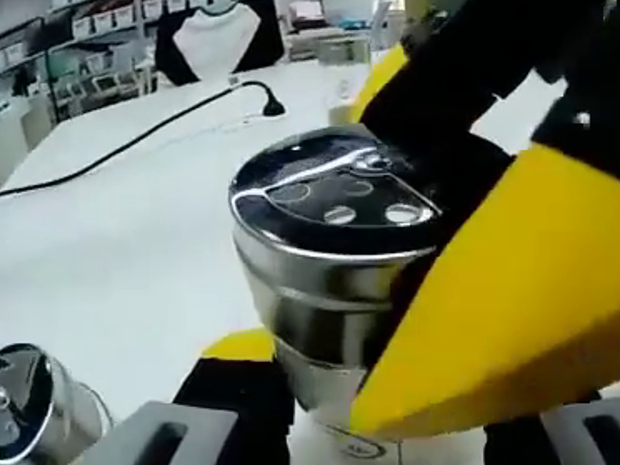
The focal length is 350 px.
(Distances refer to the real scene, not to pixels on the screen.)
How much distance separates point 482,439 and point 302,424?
7.6 centimetres

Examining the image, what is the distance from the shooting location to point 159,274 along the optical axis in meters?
0.239

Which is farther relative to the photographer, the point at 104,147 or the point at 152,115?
the point at 152,115

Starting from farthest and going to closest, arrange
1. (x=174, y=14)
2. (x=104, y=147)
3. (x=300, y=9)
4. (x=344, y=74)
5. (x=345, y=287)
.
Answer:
(x=300, y=9)
(x=174, y=14)
(x=104, y=147)
(x=344, y=74)
(x=345, y=287)

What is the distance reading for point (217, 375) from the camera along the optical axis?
8.7cm

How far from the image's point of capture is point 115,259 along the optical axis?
260 mm

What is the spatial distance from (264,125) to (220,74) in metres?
0.723

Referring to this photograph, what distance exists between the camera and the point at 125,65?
3.564 metres

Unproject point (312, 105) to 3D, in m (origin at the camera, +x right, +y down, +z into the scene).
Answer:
(0.000, -0.211, 0.565)

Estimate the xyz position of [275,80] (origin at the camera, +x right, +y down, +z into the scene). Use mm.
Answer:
(-96, -368, 812)

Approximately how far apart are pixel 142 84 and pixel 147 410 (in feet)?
11.067

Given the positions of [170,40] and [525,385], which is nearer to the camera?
[525,385]

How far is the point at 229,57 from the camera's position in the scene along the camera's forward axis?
1.063 meters

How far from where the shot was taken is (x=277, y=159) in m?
0.069

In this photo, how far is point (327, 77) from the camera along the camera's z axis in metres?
0.338

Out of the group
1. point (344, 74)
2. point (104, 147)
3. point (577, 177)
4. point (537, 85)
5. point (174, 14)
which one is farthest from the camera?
point (174, 14)

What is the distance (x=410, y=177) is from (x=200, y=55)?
122.6cm

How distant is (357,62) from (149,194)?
261 mm

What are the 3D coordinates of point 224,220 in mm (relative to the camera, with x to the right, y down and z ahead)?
(-73, -8, 291)

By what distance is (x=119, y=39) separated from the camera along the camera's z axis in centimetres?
377.5

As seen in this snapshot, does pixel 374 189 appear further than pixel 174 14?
No

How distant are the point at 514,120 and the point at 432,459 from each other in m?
0.451

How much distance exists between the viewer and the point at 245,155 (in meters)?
0.407
